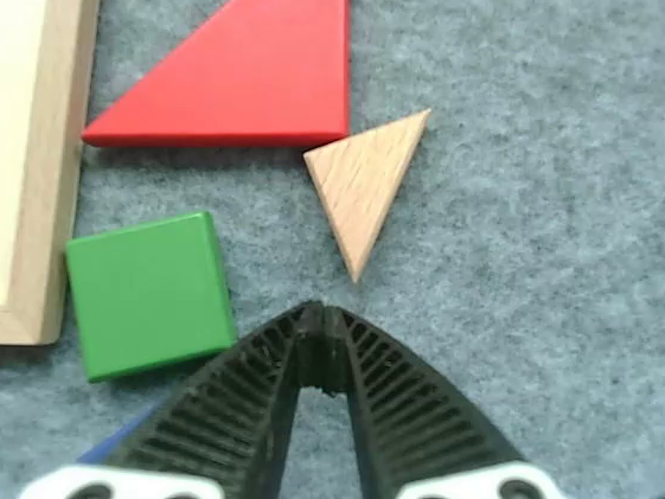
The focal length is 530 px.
Judging from the image, how far is the red triangle at (259, 66) from the green square at (148, 290) (inches)?
About 2.4 inches
Judging by the image, how wide do you think the green square is (inches)?
About 1.4 inches
What's the camera's distance to the green square (inches)?
About 5.0 inches
